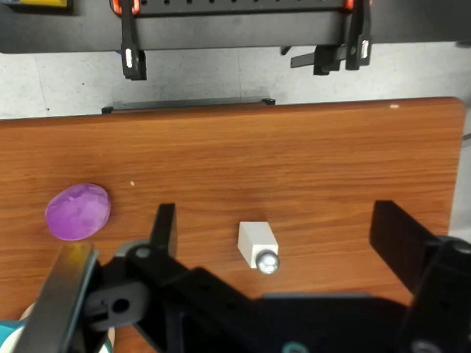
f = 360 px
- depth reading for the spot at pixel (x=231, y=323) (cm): 7.9
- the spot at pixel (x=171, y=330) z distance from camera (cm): 9.6
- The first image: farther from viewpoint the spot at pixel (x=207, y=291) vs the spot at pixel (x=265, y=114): spot at pixel (x=265, y=114)
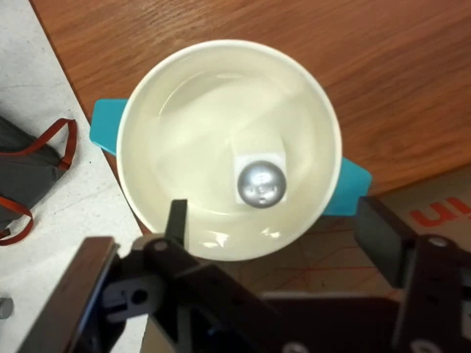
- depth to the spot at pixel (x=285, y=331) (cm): 7.5
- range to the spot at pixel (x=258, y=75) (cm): 23.2
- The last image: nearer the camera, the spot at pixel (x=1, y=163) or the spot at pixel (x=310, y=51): spot at pixel (x=310, y=51)
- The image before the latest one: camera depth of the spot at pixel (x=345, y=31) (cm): 44.2
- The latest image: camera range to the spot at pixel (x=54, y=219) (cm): 107.3
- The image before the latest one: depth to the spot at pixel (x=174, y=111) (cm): 42.3
